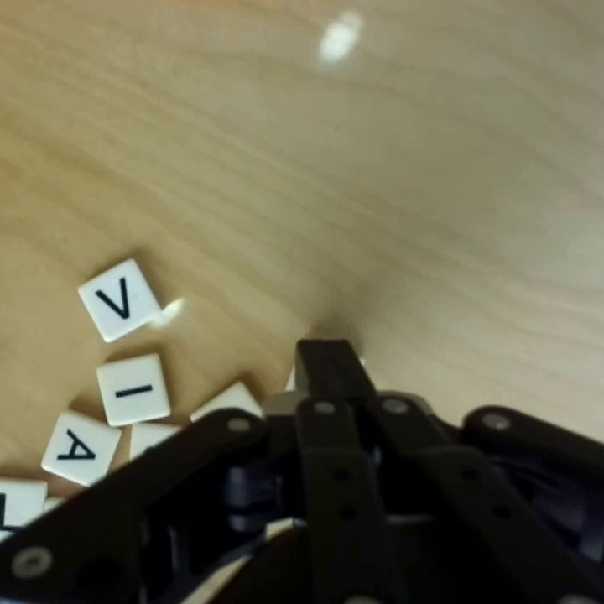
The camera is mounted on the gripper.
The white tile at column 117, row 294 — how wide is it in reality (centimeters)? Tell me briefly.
The width of the white tile at column 117, row 294 is 1.9 cm.
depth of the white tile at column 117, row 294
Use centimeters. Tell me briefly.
The white tile at column 117, row 294 is at a depth of 17.7 cm.
